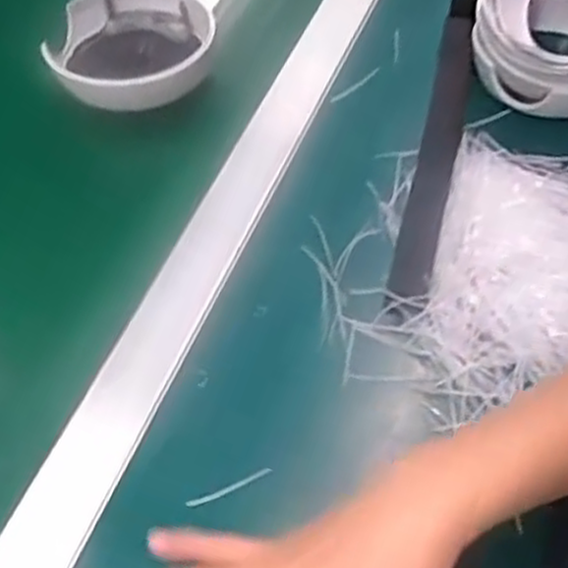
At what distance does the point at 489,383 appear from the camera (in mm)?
416

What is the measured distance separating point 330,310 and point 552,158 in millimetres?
191

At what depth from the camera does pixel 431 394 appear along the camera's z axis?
41.9cm

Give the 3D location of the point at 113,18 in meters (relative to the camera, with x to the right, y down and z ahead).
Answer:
(-0.123, -0.193, 0.614)

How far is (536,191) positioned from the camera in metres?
0.502

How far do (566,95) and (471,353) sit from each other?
0.220 meters

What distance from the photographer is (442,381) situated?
1.375ft

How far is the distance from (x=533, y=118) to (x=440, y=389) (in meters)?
0.242

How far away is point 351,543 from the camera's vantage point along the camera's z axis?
27.7 centimetres

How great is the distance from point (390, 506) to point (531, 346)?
0.181m

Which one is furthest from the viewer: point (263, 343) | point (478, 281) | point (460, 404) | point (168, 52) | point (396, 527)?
point (168, 52)

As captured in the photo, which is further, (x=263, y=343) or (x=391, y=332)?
(x=263, y=343)

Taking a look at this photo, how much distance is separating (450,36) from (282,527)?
15.21 inches

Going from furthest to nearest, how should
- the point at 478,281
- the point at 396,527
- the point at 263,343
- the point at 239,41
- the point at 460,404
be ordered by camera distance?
the point at 239,41 → the point at 263,343 → the point at 478,281 → the point at 460,404 → the point at 396,527

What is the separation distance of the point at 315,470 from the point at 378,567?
25.7 centimetres

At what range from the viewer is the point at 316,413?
0.518m

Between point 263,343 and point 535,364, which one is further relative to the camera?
point 263,343

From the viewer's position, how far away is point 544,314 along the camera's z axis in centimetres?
43.7

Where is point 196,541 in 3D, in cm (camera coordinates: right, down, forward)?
(-3.8, 11.2, 33.3)

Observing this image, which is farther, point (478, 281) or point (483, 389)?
point (478, 281)

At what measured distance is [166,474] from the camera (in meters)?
0.523

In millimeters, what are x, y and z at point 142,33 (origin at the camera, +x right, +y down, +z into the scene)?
(-100, -178, 600)

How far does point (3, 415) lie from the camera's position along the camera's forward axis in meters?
1.154
